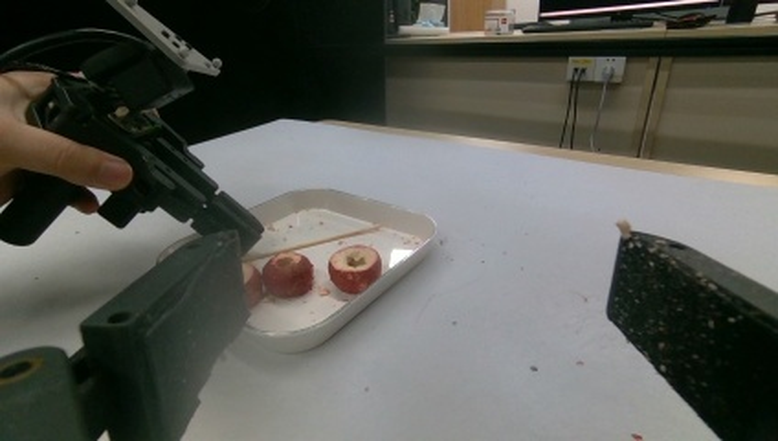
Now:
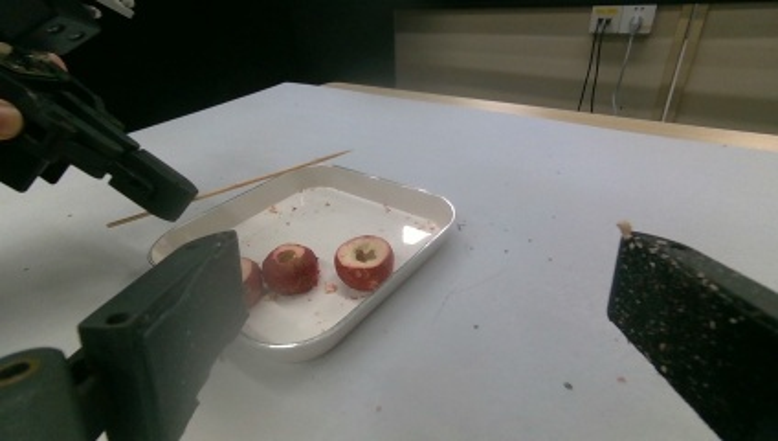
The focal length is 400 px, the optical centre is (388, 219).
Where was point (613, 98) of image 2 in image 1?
[591, 140]
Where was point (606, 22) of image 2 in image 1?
[581, 72]
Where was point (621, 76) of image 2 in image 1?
[597, 120]
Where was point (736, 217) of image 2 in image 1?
[685, 234]
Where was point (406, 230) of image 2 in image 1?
[393, 244]
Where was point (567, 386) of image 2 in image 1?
[533, 369]
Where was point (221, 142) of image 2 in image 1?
[221, 170]
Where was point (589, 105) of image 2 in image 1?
[569, 146]
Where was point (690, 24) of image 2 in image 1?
[657, 75]
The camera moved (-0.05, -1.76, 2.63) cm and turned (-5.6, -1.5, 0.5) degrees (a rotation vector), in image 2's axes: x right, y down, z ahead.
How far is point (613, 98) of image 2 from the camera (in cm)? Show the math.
Same point in image 1: (591, 140)
Lens distortion: small
Corrected for the turn = (591, 140) rotated by (5.6, 1.5, -0.5) degrees = (609, 95)
Parallax in x = 609 - 613 = -4 px, too small to triangulate
Depth: about 131.8 cm
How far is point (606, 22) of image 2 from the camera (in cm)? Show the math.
Same point in image 1: (581, 72)
Lens distortion: small
Corrected for the turn = (581, 72) rotated by (5.6, 1.5, -0.5) degrees = (601, 22)
Parallax in x = 601 - 606 = -5 px, too small to triangulate
Depth: about 121.7 cm
